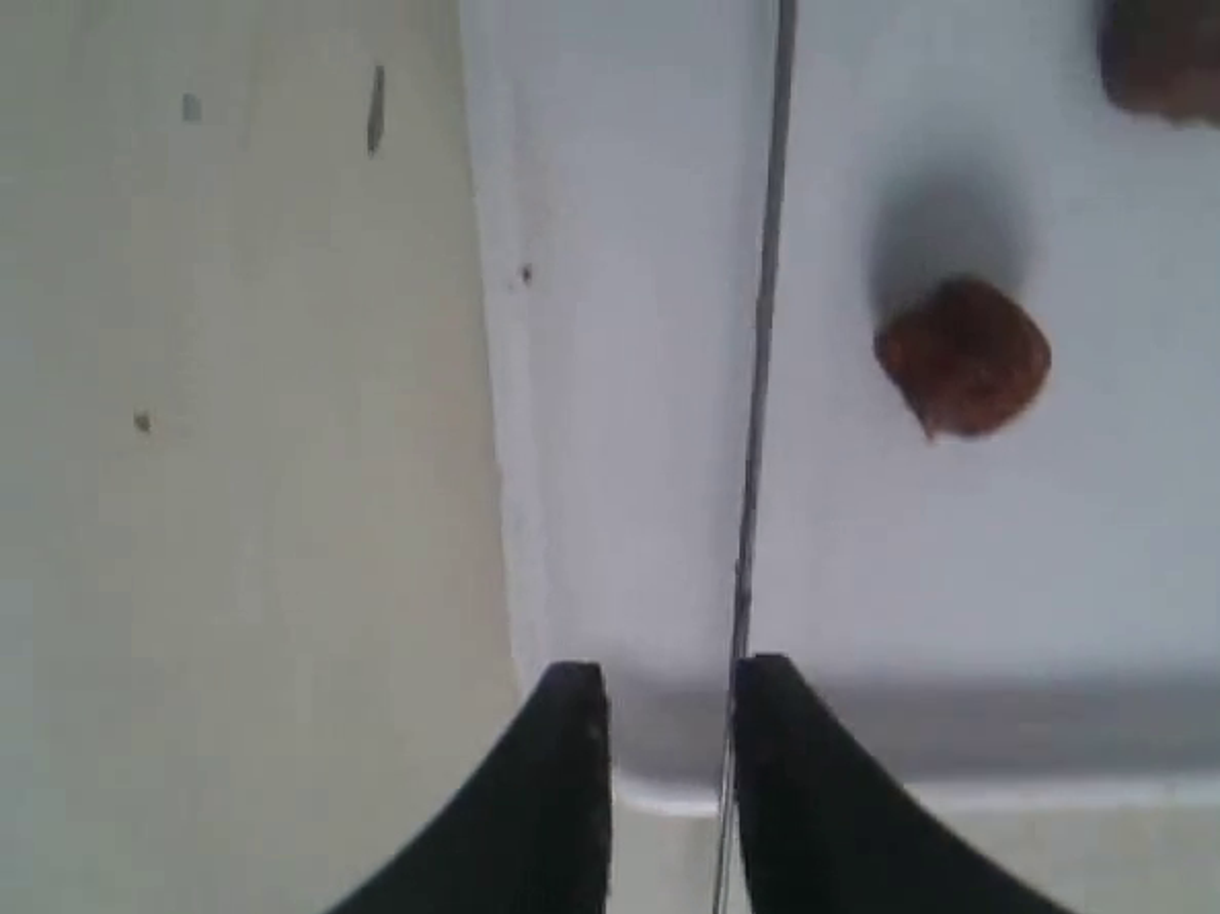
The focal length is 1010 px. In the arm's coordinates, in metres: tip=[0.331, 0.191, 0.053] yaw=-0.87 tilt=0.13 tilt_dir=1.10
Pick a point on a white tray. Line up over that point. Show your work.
White tray: pixel (1052, 611)
Going straight down, the gripper lands at: (675, 556)
Error right in the image: about 0.067 m
Error up in the image: about -0.008 m
Image right, in the arm's axes = (cos(yaw), sin(yaw)) = (cos(-0.87), sin(-0.87)) = (0.645, -0.764)
Image up, in the arm's axes = (-sin(yaw), cos(yaw)) = (0.764, 0.645)
Move = error right * image right + error up * image up = 0.067 * (0.645, -0.764) + (-0.008) * (0.764, 0.645) = (0.037, -0.056) m
Target = tip + move = (0.331, 0.191) + (0.037, -0.056) = (0.368, 0.135) m
Length of the move = sqrt(0.037^2 + (-0.056)^2) = 0.067 m
Already lined up (within 0.02 m)? 0.067 >= 0.02, so no
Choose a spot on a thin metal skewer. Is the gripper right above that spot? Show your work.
Thin metal skewer: pixel (787, 72)
Going straight down, the gripper lands at: (675, 556)
Error right in the image: about 0.016 m
Error up in the image: about 0.082 m
Image right, in the arm's axes = (cos(yaw), sin(yaw)) = (cos(-0.87), sin(-0.87)) = (0.645, -0.764)
Image up, in the arm's axes = (-sin(yaw), cos(yaw)) = (0.764, 0.645)
Move = error right * image right + error up * image up = 0.016 * (0.645, -0.764) + 0.082 * (0.764, 0.645) = (0.073, 0.041) m
Target = tip + move = (0.331, 0.191) + (0.073, 0.041) = (0.404, 0.232) m
Length of the move = sqrt(0.073^2 + 0.041^2) = 0.084 m
Lined up (within 0.02 m)? 0.084 >= 0.02, so no
